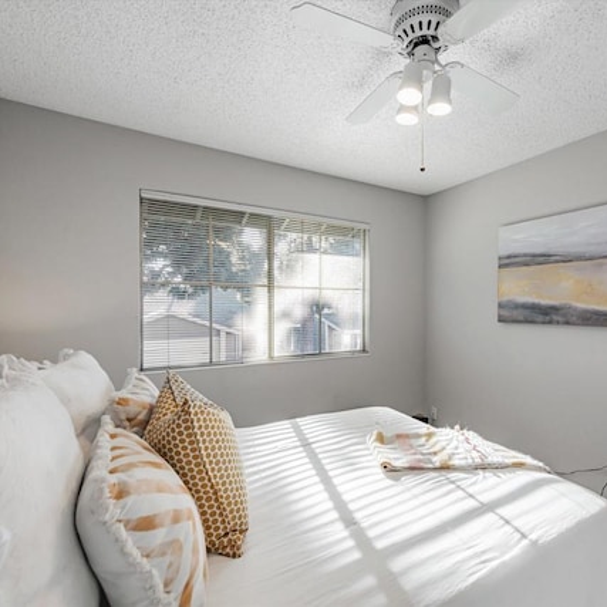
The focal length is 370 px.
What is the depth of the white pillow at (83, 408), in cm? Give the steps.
Edge pixels: (38, 371), (88, 455)
True size ≈ 34.1 cm
Size in pixels = √((88 - 38)² + (455 - 371)²) = 98 px
Depth = focal length × true size / size in pixels = 370 × 34.1 / 98 = 128.7 cm
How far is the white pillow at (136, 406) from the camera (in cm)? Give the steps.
Edge pixels: (145, 375), (121, 428)
True size ≈ 21.4 cm
Size in pixels = √((145 - 121)² + (428 - 375)²) = 58 px
Depth = focal length × true size / size in pixels = 370 × 21.4 / 58 = 136.5 cm
